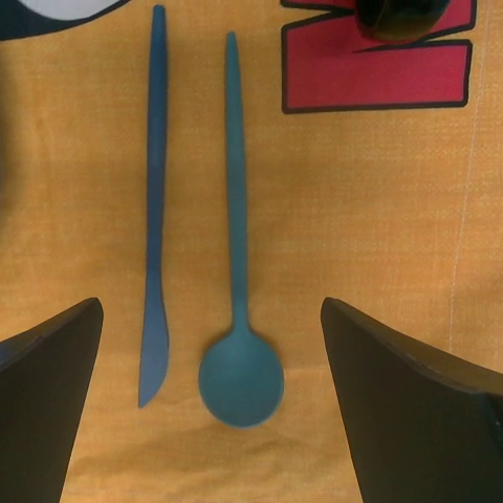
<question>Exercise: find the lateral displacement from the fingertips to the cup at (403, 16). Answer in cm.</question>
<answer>Right: 5.2 cm</answer>
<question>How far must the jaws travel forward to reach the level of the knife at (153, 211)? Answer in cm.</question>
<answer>About 5.5 cm</answer>
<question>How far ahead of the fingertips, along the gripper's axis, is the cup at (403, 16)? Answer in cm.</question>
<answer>About 3.5 cm</answer>
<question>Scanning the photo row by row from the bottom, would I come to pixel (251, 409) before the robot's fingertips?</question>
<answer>Yes</answer>
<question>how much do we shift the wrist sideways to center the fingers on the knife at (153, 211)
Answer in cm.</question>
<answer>Left: 2.6 cm</answer>
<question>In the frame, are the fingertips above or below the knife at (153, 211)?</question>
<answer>Below</answer>
